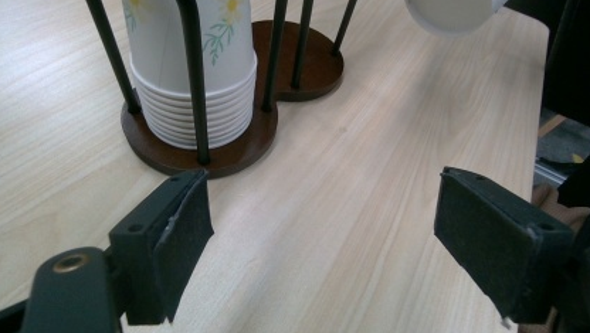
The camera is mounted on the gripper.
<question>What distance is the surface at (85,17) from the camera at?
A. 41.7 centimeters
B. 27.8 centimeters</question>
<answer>B. 27.8 centimeters</answer>
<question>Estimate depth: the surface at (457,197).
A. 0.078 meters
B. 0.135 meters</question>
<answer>A. 0.078 meters</answer>
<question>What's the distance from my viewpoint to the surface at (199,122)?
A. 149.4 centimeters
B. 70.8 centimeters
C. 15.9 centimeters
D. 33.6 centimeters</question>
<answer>C. 15.9 centimeters</answer>
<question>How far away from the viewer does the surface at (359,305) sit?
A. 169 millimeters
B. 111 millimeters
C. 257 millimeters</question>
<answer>A. 169 millimeters</answer>
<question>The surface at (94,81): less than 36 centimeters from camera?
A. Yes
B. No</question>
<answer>A. Yes</answer>
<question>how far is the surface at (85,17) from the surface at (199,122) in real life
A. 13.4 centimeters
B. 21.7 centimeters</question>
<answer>B. 21.7 centimeters</answer>
